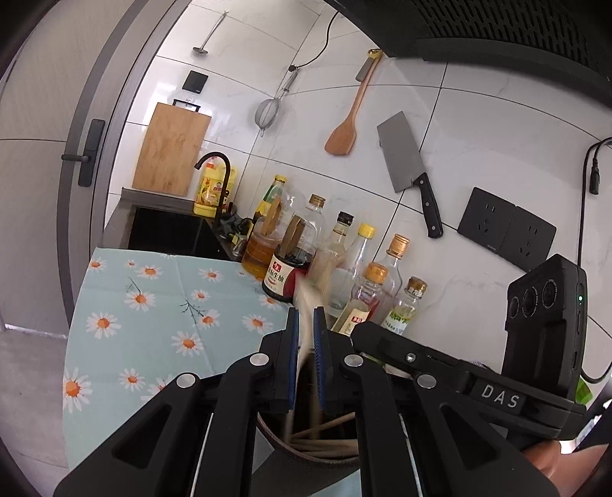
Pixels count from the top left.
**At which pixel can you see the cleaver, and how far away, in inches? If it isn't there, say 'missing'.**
(406, 161), 16.5 inches

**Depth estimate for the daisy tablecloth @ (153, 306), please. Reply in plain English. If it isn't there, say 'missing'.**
The distance between the lens and the daisy tablecloth @ (153, 306) is 13.7 inches.

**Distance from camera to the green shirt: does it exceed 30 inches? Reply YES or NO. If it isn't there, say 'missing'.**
missing

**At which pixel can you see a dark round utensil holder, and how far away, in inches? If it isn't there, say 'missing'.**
(281, 445), 3.6 inches

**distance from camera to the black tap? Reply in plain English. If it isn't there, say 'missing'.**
The black tap sits 33.3 inches from the camera.

